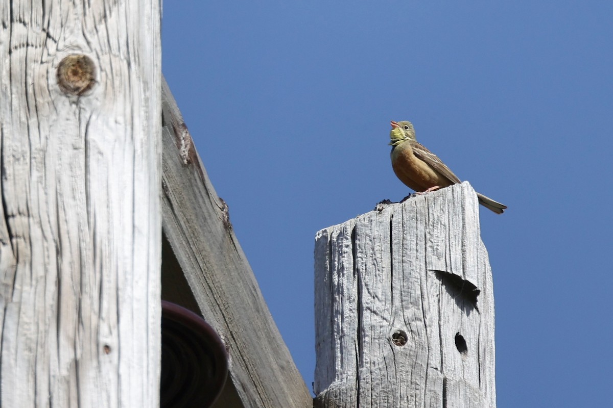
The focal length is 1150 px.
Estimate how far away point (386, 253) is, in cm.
67.7
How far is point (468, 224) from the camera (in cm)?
68.9
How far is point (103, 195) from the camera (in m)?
0.54
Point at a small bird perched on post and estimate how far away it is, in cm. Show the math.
Pixel: (423, 166)
Edges: (389, 136), (500, 213)
Size in the image = √((500 − 389)² + (213 − 136)²) = 135 px
Real size ≈ 14.3 cm
Depth = focal length × real size / size in the image = 1150 × 14.3 / 135 = 121.8 cm
